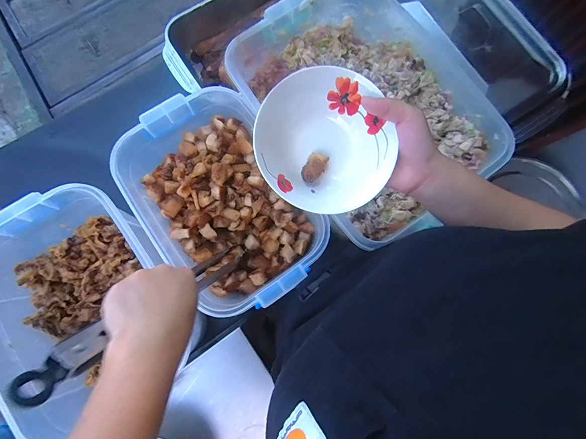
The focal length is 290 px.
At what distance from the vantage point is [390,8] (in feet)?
1.531

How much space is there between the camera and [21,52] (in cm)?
152.0

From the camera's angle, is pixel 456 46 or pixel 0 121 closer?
pixel 456 46

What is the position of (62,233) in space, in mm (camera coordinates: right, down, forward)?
(-409, 24, 507)

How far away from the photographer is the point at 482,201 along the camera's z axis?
0.995 ft

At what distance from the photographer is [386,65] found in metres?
0.498

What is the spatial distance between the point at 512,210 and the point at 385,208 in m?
0.161

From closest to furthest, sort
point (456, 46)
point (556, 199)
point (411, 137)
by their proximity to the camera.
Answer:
1. point (411, 137)
2. point (456, 46)
3. point (556, 199)

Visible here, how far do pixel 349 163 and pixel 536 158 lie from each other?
1.062 m

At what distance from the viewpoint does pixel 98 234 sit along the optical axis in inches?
20.38

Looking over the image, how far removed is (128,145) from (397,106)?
40.0 centimetres

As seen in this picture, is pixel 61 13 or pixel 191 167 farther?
pixel 61 13

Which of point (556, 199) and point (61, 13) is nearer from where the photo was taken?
point (556, 199)

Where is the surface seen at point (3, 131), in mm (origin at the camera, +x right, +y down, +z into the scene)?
(-1575, -480, 1560)

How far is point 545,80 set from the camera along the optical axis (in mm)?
612

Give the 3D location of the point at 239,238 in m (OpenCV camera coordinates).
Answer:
(-0.098, 0.035, 0.528)

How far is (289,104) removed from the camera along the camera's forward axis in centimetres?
30.3

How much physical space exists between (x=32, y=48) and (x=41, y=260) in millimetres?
1693

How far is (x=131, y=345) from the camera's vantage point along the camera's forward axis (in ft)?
0.701

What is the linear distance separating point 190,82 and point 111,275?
0.408 meters

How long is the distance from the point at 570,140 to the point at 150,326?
127.1 cm

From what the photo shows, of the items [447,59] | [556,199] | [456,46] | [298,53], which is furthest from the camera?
[556,199]

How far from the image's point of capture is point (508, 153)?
0.417 meters
